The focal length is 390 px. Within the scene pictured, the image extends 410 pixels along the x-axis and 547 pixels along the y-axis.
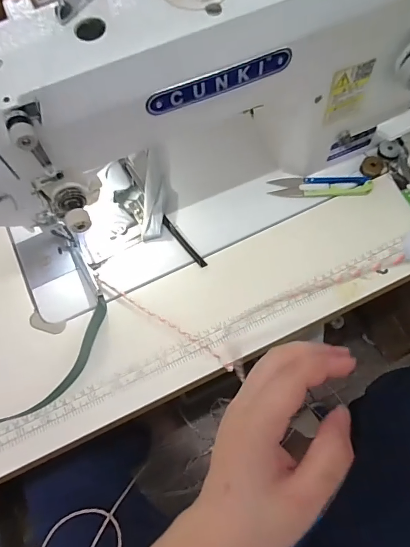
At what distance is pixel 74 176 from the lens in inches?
13.22

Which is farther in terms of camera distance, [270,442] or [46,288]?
[46,288]

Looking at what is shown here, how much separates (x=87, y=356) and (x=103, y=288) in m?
0.076

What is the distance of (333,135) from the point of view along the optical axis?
426 mm

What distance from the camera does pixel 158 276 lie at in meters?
0.439

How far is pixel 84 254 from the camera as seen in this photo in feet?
1.476

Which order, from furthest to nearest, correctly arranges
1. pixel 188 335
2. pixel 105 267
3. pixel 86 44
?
pixel 105 267
pixel 188 335
pixel 86 44

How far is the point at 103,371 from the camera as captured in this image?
402 millimetres

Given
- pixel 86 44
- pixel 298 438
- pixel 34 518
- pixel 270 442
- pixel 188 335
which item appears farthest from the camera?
pixel 298 438

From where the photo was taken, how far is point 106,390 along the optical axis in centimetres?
39.5

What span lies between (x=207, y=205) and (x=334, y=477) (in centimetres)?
34.4

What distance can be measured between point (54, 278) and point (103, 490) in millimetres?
430

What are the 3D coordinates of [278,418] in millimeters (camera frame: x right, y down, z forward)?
(43, 84, 217)

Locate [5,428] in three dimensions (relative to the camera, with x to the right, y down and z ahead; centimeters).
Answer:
(-20.1, 15.8, 38.8)

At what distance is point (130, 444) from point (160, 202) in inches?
18.93

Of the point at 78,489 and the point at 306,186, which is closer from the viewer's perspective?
the point at 306,186

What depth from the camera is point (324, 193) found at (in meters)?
0.460

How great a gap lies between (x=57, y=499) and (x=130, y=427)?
0.164m

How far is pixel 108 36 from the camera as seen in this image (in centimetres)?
27.2

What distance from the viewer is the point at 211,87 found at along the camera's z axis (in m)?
0.305

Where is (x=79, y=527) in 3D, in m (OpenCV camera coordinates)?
(-0.169, 0.344, 0.504)

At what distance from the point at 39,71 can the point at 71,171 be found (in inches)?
3.29

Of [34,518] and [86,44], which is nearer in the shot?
[86,44]
